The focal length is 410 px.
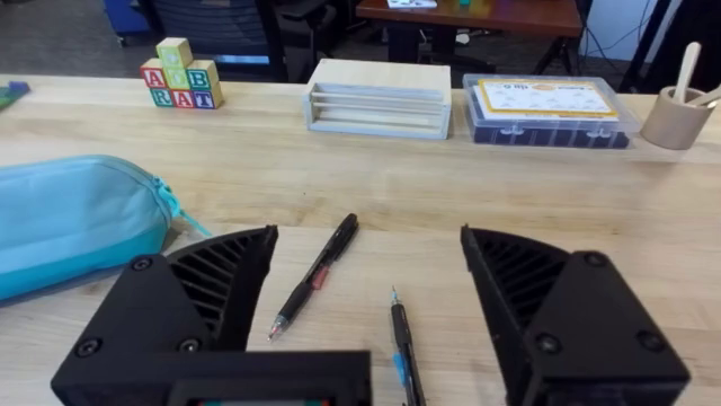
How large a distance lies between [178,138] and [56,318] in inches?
10.39

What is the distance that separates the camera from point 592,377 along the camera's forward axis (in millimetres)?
98

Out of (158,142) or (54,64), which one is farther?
(54,64)

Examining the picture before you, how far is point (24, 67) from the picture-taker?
101.63 inches

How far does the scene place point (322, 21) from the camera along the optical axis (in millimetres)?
1507

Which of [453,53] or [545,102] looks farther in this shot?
[453,53]

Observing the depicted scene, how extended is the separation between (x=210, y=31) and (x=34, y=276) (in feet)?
4.149

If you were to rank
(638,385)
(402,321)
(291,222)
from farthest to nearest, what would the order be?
1. (291,222)
2. (402,321)
3. (638,385)

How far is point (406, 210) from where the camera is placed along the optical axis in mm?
427

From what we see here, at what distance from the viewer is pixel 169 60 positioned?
0.541 m

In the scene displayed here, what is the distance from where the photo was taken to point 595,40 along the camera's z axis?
2.750 m

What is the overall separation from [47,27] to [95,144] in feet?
11.587

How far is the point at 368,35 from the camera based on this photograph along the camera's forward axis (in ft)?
10.004

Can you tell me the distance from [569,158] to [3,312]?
58.0 cm

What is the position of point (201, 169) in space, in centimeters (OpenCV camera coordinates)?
(-19.0, -3.1, 47.7)

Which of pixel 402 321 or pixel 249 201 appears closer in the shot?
pixel 402 321

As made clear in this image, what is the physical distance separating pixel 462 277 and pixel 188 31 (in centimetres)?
140.8

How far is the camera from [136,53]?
274.7 cm

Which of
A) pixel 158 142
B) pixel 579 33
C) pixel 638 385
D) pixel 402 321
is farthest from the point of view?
pixel 579 33

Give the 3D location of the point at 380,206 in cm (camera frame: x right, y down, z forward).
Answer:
(1.5, 1.1, 42.9)

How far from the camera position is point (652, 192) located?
452mm

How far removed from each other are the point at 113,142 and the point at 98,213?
8.93 inches

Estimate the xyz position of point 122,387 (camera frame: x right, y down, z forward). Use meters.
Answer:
(-0.057, 0.045, 0.097)
